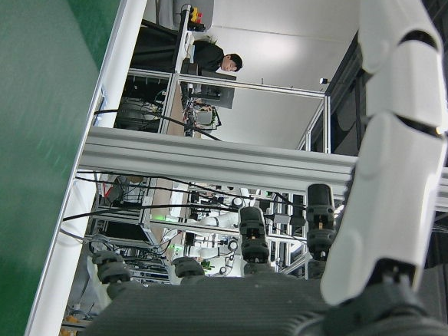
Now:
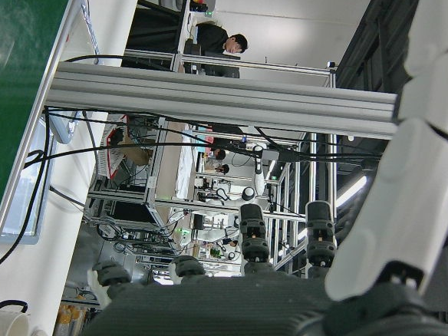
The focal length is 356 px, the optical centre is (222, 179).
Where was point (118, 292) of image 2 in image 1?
on the gripper
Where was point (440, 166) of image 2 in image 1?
moved
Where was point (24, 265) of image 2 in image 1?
hidden
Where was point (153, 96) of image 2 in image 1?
[168, 161]
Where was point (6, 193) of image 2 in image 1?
[37, 294]
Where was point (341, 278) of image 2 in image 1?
on the gripper
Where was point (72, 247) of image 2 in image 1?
[71, 280]
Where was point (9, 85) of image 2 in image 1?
[44, 192]
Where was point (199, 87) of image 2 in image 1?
[214, 153]
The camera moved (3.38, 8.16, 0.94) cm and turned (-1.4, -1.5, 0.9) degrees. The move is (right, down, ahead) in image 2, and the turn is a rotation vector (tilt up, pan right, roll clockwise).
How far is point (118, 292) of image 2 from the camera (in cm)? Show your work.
Same point in image 1: it moves with the camera, so can't triangulate
Estimated depth ≈ 16.9 cm
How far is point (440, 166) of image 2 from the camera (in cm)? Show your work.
Same point in image 1: it moved, so can't triangulate
Estimated depth ≈ 7.9 cm
